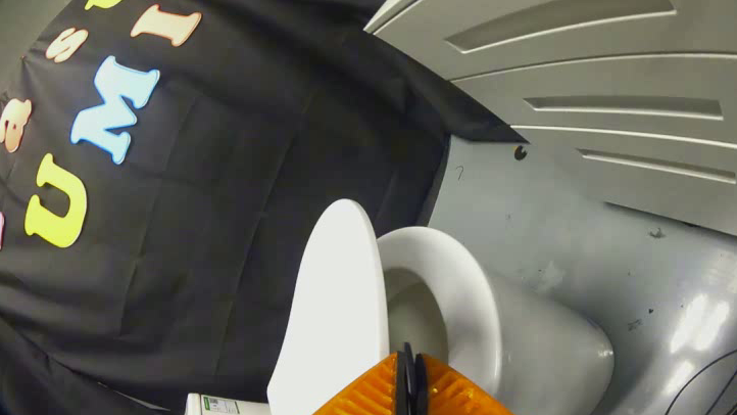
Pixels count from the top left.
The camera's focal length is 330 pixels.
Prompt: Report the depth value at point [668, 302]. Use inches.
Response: Approx. 13.7 inches

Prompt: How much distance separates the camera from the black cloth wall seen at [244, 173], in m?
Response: Approx. 1.019 metres

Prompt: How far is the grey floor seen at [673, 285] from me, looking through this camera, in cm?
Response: Approx. 35.1 centimetres

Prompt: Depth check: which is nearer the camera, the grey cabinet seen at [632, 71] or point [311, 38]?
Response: The grey cabinet seen at [632, 71]

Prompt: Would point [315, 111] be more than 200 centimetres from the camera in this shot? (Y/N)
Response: N

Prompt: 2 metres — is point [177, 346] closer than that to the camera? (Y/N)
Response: Y

